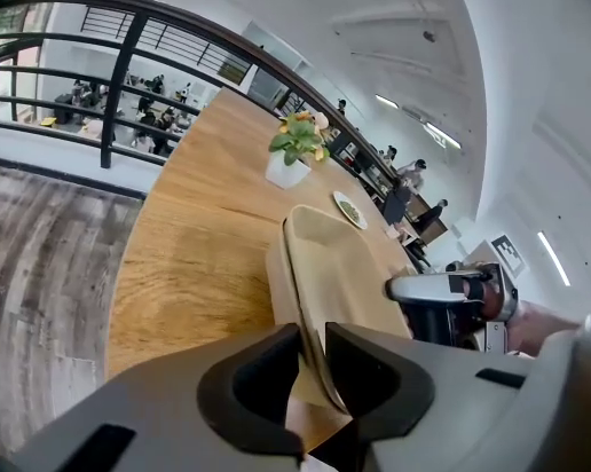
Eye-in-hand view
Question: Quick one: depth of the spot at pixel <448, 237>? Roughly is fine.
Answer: 3.56 m

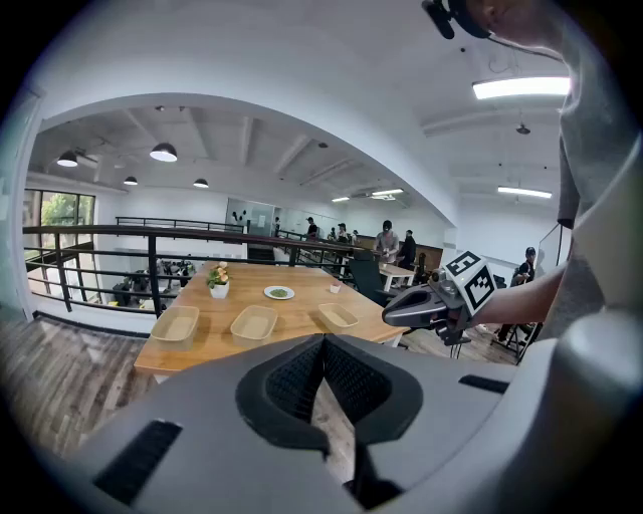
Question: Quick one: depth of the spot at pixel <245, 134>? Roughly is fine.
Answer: 3.04 m

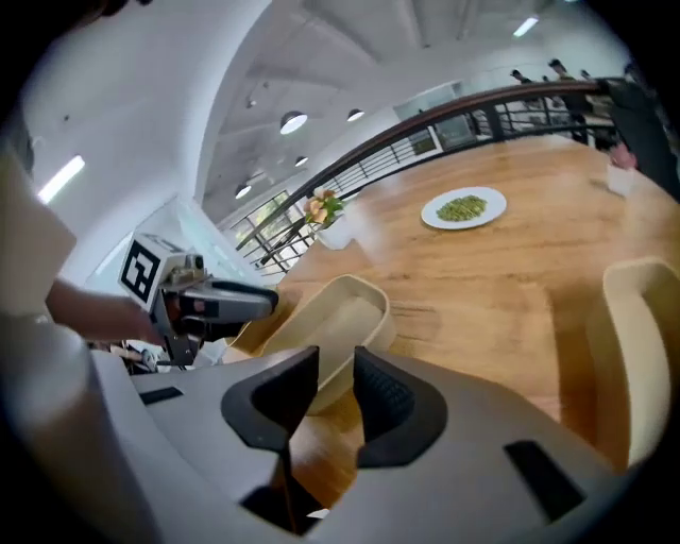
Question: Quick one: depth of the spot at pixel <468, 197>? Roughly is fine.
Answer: 0.25 m

